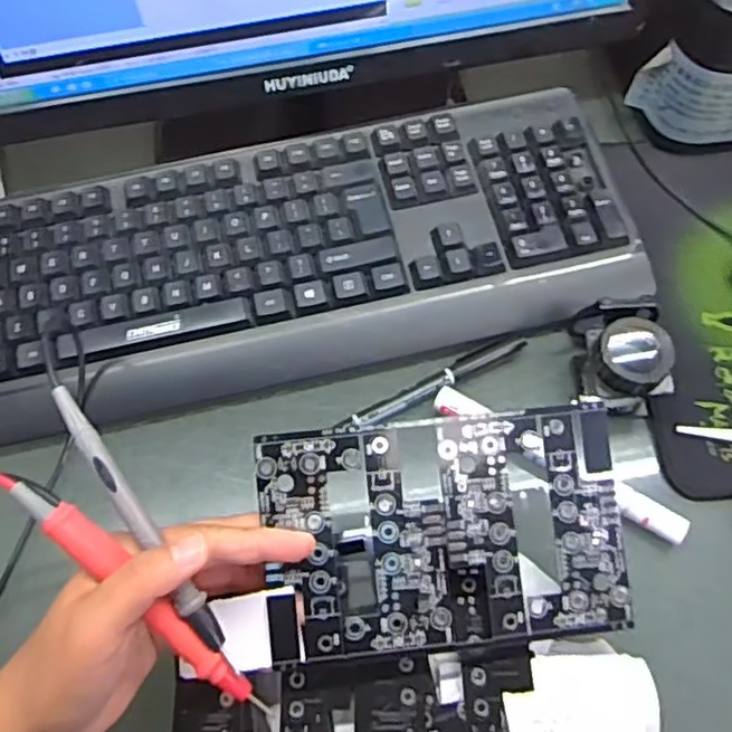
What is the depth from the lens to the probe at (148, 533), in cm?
30.5
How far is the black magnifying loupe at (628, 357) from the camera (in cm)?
39.9
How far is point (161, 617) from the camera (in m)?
0.293
